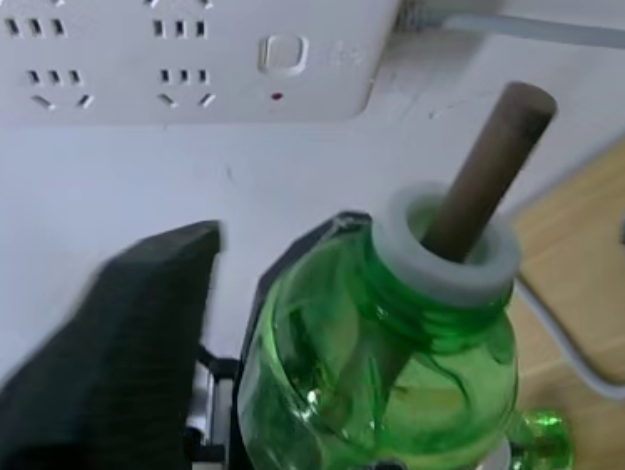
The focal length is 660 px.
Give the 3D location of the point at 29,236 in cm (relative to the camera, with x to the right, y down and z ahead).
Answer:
(-17.2, 0.0, 41.4)

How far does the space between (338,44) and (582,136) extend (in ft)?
0.666

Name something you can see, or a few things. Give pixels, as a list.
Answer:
- brown wick (488, 166)

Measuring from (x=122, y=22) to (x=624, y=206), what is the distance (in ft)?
0.862

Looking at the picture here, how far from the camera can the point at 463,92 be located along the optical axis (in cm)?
32.5

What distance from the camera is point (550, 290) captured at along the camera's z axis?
1.276 feet

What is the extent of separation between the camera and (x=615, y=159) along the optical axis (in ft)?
1.100

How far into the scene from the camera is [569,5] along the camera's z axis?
10.40 inches

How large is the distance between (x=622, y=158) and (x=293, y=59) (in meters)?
0.201

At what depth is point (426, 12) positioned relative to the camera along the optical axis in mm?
254

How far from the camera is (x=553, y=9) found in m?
0.266

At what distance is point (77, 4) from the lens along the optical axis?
0.626 feet

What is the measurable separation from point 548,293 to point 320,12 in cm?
25.7

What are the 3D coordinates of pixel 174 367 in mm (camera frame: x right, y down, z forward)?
(-17, 16, 85)

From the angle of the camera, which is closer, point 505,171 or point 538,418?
point 505,171

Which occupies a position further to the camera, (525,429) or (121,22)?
(525,429)

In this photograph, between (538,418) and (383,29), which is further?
(538,418)

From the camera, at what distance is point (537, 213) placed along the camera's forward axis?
0.403 meters
